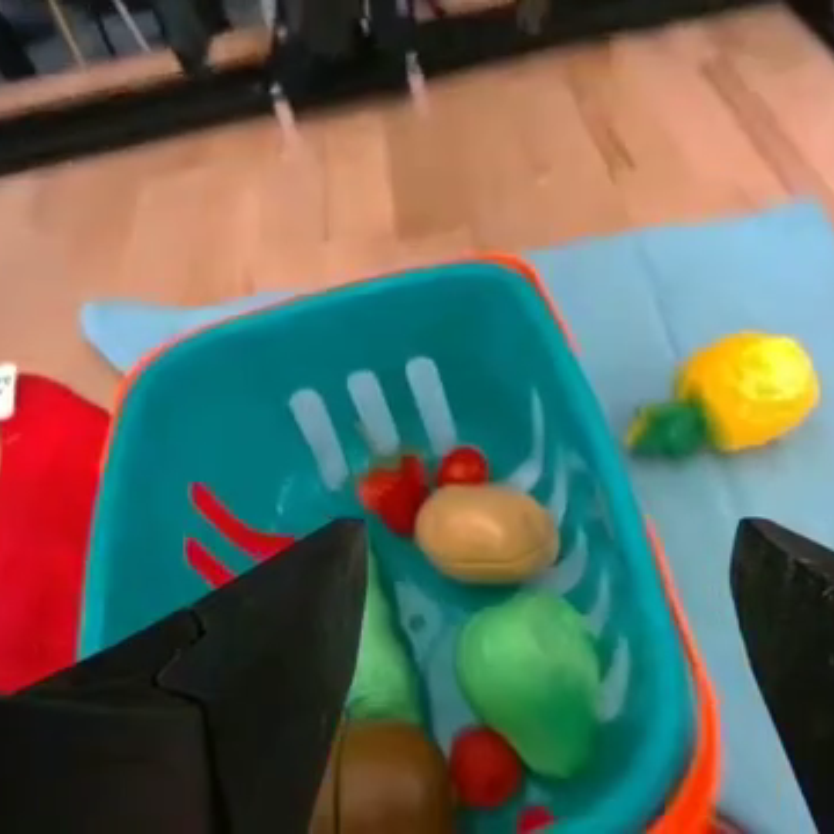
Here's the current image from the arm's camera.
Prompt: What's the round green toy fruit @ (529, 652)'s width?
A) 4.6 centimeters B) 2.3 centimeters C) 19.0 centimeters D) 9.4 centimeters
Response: A

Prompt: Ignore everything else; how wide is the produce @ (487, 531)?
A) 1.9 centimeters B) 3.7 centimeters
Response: B

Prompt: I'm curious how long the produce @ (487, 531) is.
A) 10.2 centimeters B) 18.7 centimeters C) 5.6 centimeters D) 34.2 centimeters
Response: C

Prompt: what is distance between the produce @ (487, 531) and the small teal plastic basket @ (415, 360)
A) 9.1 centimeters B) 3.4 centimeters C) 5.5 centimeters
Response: A

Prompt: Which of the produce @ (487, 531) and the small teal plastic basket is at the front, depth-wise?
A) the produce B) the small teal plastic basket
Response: A

